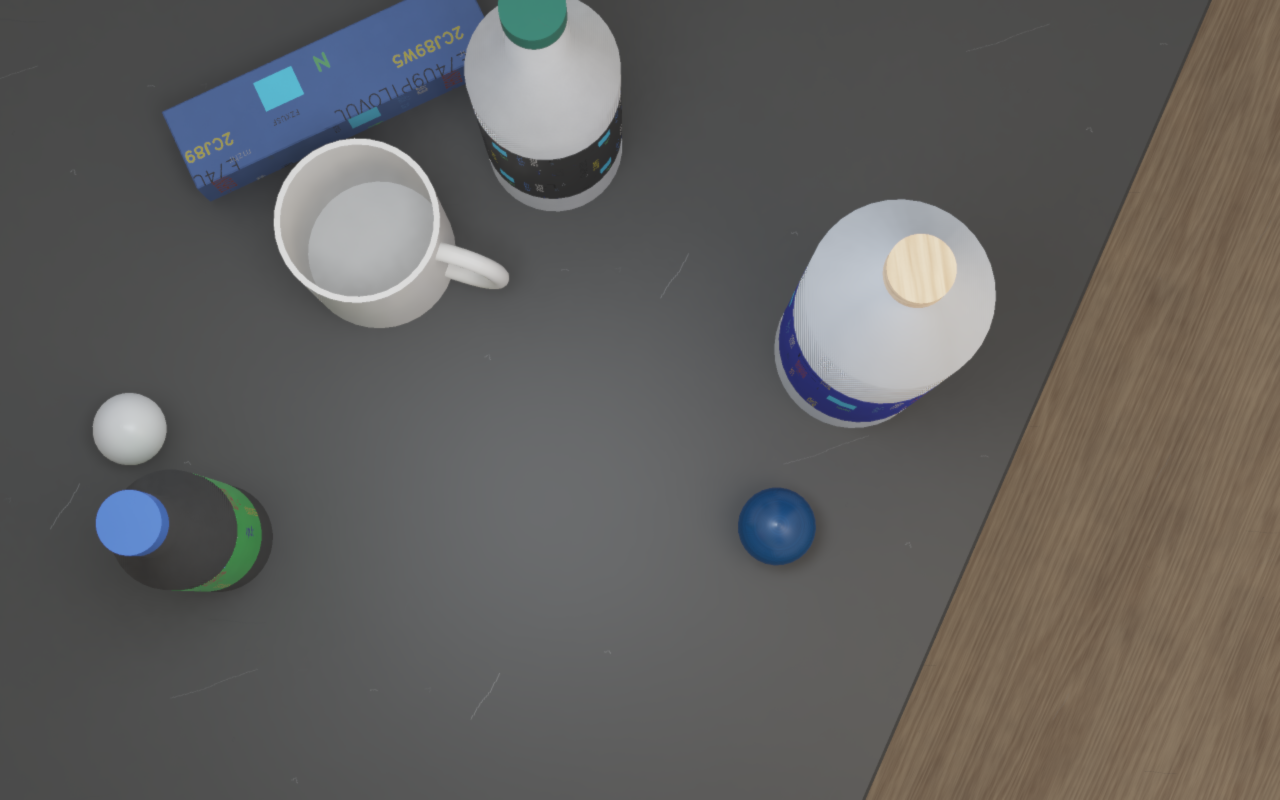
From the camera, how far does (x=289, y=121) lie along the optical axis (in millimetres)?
1263

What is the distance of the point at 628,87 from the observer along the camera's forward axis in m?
1.307

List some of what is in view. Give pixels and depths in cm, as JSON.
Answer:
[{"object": "mug", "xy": [372, 235], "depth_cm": 129.4}, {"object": "bottle", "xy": [186, 532], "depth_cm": 110.7}]

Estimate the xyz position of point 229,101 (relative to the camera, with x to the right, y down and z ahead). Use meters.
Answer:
(-0.225, -0.164, 1.264)

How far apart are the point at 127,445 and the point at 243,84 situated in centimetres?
20.8

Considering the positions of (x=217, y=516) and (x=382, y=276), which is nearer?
(x=217, y=516)

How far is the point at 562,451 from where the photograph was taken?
4.225 ft

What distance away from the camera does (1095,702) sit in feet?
7.137

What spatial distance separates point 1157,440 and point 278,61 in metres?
1.183

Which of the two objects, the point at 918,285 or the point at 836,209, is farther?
the point at 836,209

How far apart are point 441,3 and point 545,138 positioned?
0.640 ft

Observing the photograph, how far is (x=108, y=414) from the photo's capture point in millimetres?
1252

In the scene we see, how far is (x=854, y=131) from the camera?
4.280 ft

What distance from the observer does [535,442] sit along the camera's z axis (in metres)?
1.288

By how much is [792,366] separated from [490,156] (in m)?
0.199

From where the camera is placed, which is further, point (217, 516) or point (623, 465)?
point (623, 465)

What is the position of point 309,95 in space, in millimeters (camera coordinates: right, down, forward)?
(-182, -167, 1264)

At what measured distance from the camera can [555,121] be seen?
1.099 m
